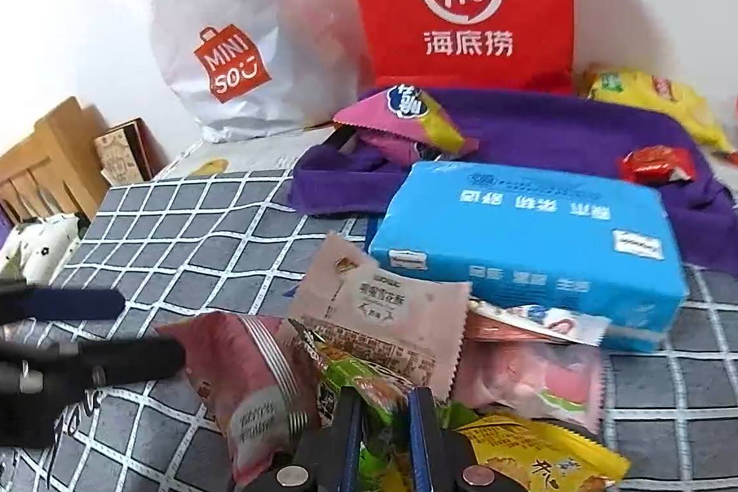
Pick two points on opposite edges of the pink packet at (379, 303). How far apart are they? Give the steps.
True span ~ 7.2 cm
Opposite edges: (309, 268), (461, 344)
Span in the image = sqrt((461 - 309)**2 + (344 - 268)**2) = 170 px
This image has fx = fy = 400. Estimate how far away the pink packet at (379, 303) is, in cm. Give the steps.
Depth = focal length * true span / span in the image = 400 * 7.2 / 170 = 16.9 cm
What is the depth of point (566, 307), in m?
0.173
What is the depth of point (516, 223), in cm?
18.1
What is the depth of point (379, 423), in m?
0.109
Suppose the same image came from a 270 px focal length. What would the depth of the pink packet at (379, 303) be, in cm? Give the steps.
Depth = focal length * true span / span in the image = 270 * 7.2 / 170 = 11.4 cm
